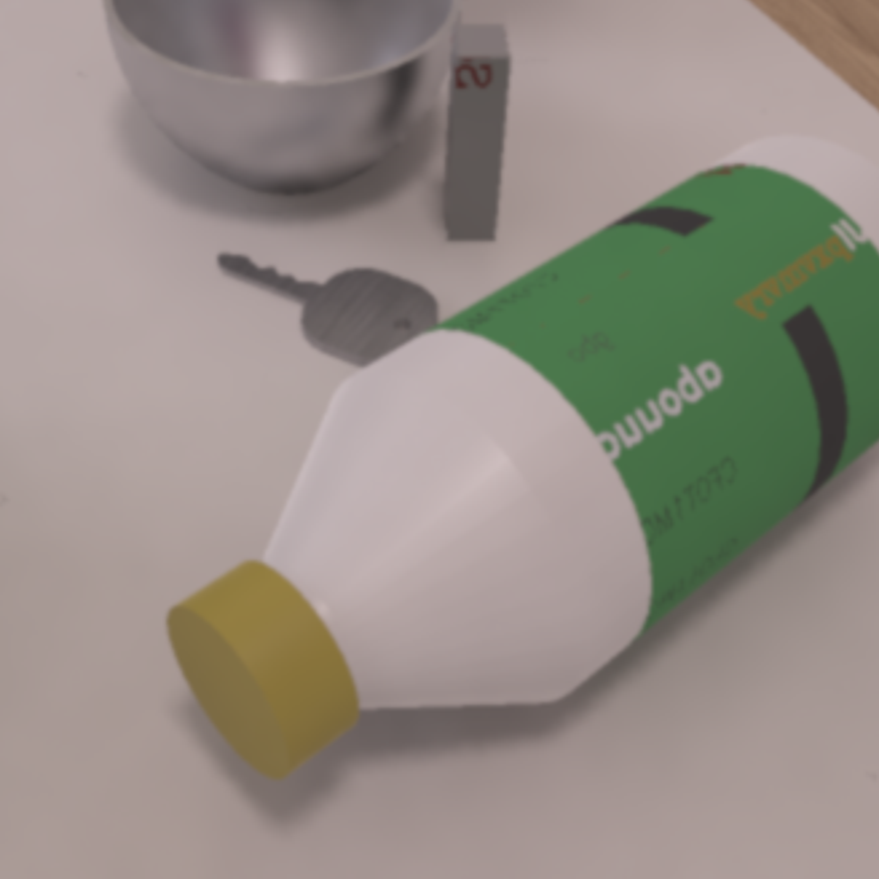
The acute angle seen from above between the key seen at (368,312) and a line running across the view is 28 deg.
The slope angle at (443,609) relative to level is 59 deg.
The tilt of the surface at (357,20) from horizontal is 63 deg.
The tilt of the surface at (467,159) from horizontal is 90 deg.
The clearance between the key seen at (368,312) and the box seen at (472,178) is 1.9cm.
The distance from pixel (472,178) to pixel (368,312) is 4.0cm.
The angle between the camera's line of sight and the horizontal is 47 deg.
